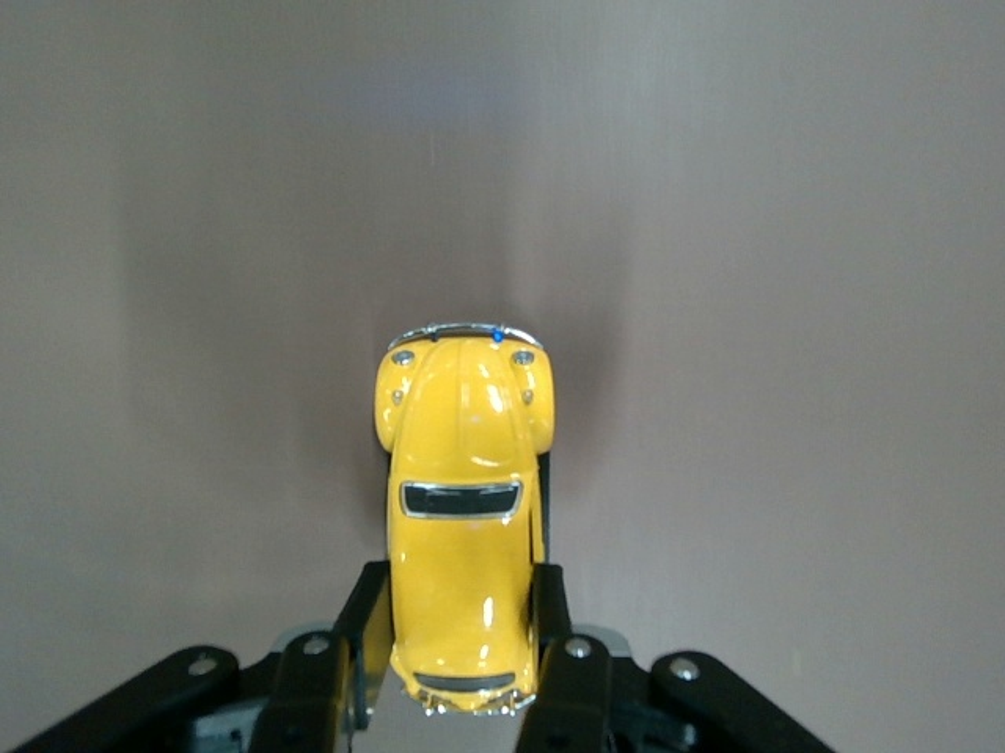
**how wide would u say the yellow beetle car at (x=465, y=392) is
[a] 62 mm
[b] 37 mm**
[b]

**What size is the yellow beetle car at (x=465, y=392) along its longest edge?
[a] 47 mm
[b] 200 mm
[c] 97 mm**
[c]

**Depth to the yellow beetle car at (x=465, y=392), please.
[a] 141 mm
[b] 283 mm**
[a]

